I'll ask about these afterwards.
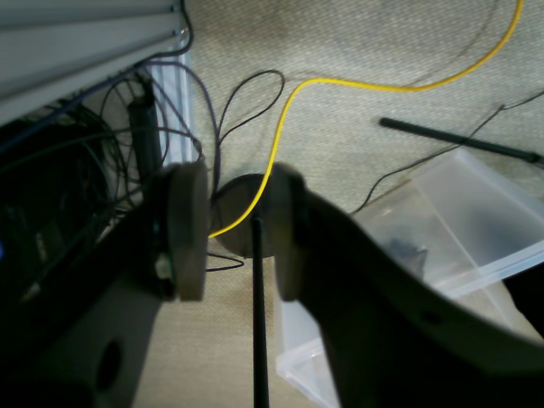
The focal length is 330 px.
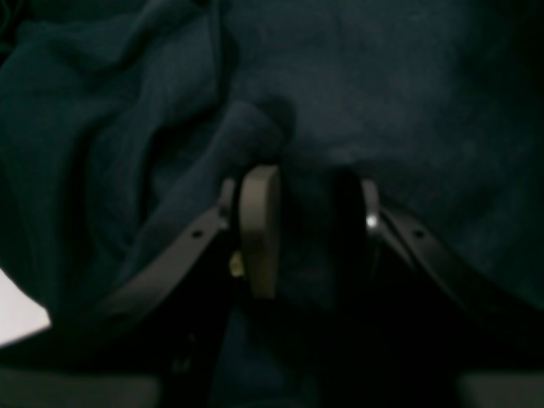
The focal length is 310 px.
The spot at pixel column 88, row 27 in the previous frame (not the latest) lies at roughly 0.223 m from the camera.
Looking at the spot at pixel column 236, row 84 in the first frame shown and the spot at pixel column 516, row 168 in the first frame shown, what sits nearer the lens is the spot at pixel column 236, row 84 in the first frame shown.
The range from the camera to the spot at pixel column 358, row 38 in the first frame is 0.579 m.
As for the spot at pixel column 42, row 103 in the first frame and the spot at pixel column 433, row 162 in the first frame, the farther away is the spot at pixel column 433, row 162 in the first frame.
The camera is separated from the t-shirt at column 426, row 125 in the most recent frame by 0.116 m.
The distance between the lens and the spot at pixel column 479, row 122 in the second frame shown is 0.114 m.
